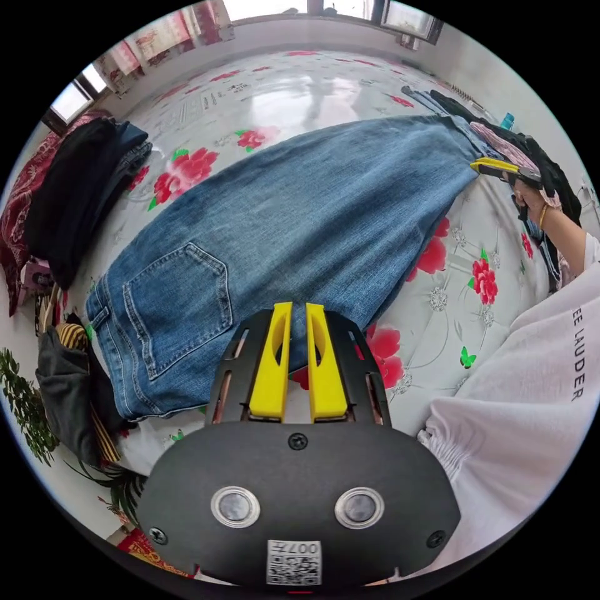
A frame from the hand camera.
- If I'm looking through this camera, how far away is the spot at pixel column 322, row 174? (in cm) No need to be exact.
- Close to 19 cm.
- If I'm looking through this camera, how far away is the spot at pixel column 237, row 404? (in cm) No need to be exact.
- Close to 6 cm.
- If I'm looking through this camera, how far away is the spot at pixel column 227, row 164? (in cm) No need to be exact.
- Close to 22 cm.
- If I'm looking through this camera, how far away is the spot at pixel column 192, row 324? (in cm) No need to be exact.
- Close to 18 cm.
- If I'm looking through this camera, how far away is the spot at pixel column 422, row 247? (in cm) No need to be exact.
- Close to 18 cm.
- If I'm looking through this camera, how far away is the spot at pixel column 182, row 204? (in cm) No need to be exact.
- Close to 19 cm.
